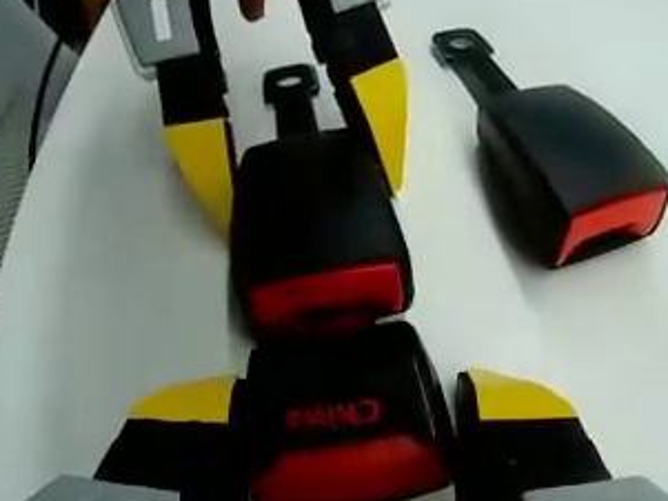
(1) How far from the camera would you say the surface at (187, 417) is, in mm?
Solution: approx. 90 mm
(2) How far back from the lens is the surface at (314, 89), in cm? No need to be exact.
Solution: approx. 20 cm
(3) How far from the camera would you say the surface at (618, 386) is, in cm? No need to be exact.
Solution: approx. 11 cm
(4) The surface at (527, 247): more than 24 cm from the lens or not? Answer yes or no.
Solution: no
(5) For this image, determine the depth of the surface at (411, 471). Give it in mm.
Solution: approx. 95 mm
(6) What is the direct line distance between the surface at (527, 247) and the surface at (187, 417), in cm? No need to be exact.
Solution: approx. 11 cm
